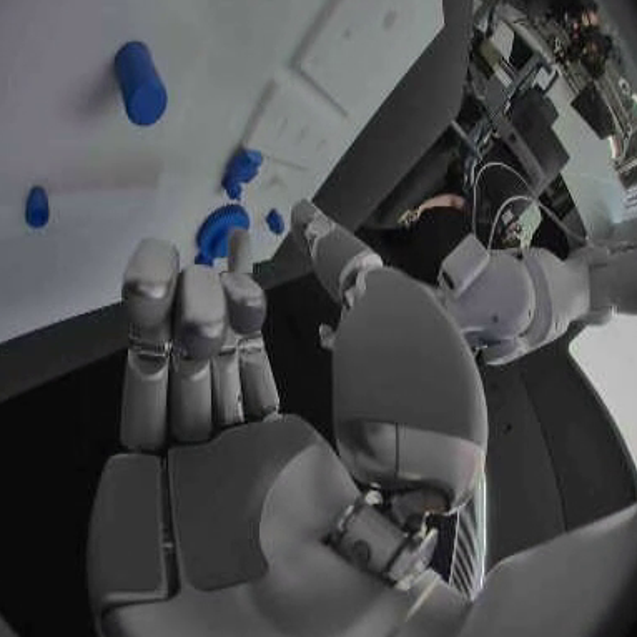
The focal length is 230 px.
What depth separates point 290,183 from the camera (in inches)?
9.52

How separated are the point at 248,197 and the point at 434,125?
0.50m

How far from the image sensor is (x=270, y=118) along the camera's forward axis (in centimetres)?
13.8

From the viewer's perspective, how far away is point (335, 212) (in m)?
0.45

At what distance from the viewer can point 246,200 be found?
0.691ft

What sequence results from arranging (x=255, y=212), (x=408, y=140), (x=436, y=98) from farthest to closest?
(x=408, y=140), (x=436, y=98), (x=255, y=212)

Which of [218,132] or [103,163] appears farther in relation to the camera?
[218,132]

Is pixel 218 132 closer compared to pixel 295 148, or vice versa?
pixel 218 132

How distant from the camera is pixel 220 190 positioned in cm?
17.2

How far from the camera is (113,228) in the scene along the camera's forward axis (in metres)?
0.11

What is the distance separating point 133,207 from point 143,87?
0.10m

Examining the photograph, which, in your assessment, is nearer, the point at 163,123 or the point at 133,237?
the point at 163,123

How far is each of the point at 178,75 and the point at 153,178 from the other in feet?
0.20

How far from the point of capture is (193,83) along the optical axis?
8.3 centimetres

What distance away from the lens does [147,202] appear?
0.12 metres

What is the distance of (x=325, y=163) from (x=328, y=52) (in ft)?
0.45

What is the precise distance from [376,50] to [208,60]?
157mm

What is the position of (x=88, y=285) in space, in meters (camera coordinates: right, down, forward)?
(-0.195, -0.017, 0.124)

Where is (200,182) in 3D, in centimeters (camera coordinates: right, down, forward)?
(-9.3, -8.7, 14.7)

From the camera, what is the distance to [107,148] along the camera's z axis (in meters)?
0.07

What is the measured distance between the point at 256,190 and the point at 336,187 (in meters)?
0.19

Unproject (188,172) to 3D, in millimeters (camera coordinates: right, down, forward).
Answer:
(-94, -87, 131)

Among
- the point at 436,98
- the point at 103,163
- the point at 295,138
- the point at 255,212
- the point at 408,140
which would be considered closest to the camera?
the point at 103,163
